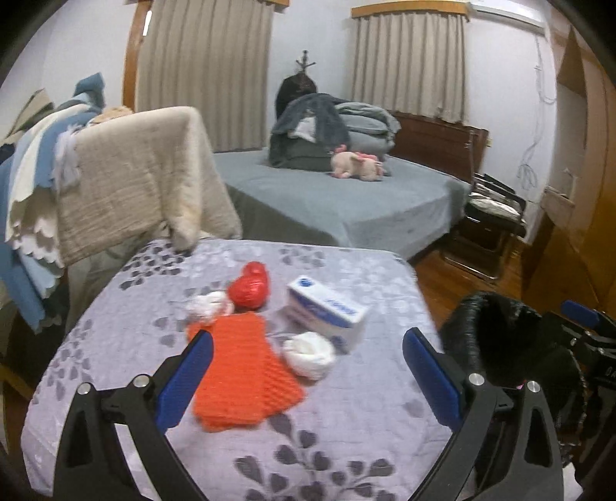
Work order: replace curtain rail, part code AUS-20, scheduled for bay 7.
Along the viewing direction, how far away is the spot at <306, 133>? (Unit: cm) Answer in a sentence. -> I'd estimate 127 centimeters.
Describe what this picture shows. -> A gripper reaches over a table with a patterned cloth, holding a folded cloth, a small box and some crumpled bundles, with a bed and curtains in the room behind.
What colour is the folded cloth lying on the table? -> Bright orange
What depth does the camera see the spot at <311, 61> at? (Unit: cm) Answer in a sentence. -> I'd estimate 218 centimeters.
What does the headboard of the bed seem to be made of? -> Dark brown wood
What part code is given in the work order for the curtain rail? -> The part code for the curtain rail is AUS-20.
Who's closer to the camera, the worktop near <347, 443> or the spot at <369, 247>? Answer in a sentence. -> The closer one is the worktop near <347, 443>.
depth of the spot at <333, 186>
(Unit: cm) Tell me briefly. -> 104 centimeters.
